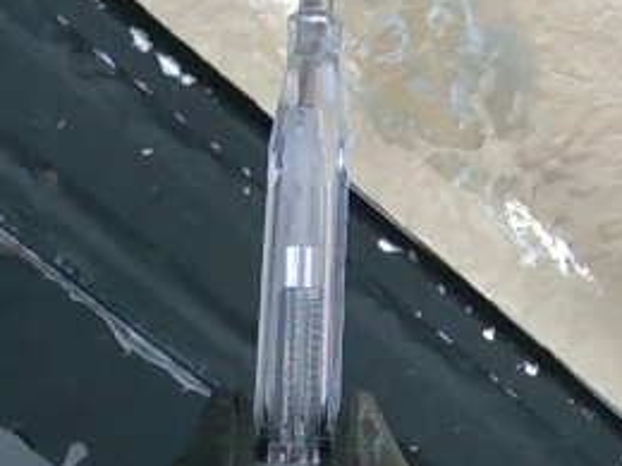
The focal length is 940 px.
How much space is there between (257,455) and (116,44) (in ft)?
0.42

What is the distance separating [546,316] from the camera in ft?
0.75

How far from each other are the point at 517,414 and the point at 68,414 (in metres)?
0.12

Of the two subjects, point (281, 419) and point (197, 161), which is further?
point (197, 161)

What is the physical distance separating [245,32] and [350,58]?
24 mm

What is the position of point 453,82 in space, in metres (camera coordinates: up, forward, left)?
(0.033, 0.211, -0.031)

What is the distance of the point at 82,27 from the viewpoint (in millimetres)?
213

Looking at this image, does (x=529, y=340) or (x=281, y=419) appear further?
(x=529, y=340)

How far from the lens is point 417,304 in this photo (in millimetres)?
228

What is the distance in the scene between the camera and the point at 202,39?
0.703 ft

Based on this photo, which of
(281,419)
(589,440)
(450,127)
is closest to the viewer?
(281,419)

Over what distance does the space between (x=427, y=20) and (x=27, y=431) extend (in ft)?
0.49

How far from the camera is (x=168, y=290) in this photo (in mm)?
232

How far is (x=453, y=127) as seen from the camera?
215mm

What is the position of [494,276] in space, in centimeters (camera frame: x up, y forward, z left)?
(-1.1, 22.7, -4.4)

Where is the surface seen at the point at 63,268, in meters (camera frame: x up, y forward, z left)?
(-0.009, 0.234, 0.062)

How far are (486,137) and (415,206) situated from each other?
0.02 meters

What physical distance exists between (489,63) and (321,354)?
101 millimetres

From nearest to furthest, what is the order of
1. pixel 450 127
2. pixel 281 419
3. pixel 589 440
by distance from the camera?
pixel 281 419 → pixel 450 127 → pixel 589 440

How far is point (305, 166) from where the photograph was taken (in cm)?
13.8

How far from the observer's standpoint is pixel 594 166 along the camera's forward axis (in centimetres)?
21.4

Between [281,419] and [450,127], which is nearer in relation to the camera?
[281,419]

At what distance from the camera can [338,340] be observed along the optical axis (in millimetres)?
135
